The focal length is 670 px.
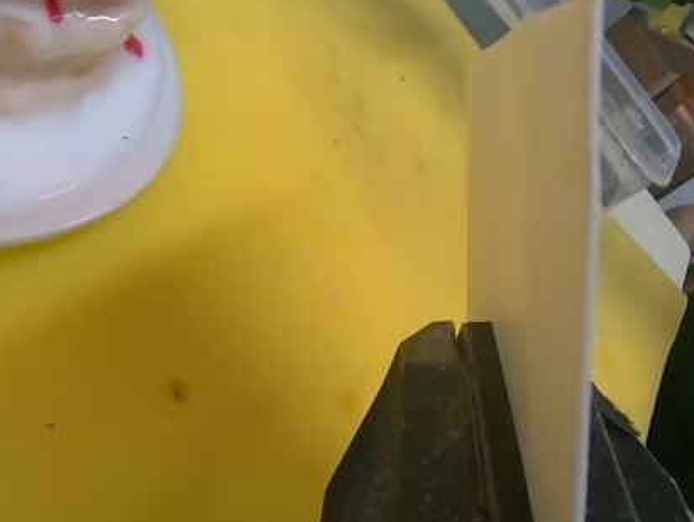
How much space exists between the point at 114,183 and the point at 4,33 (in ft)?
0.104

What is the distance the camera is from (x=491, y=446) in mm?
63

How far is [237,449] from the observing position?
12.6 cm

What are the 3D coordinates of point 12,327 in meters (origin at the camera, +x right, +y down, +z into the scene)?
(-0.054, 0.011, 0.114)

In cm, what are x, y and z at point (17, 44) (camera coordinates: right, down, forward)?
(-5.1, -3.3, 11.0)

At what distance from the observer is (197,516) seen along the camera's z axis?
0.375 feet

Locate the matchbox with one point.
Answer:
(537, 290)

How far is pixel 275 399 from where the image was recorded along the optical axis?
13.9 centimetres

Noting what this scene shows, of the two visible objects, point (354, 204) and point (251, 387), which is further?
point (354, 204)

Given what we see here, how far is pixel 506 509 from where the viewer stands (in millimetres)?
57

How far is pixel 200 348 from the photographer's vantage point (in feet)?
0.440

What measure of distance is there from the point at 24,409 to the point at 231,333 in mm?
43

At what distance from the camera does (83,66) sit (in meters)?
0.128

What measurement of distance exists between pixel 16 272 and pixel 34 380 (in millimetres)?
21

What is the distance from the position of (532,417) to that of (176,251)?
0.100m

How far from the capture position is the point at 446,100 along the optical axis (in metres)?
0.283

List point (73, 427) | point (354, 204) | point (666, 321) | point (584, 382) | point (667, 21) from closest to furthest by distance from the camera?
point (584, 382), point (73, 427), point (354, 204), point (667, 21), point (666, 321)

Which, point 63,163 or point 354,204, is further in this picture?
point 354,204
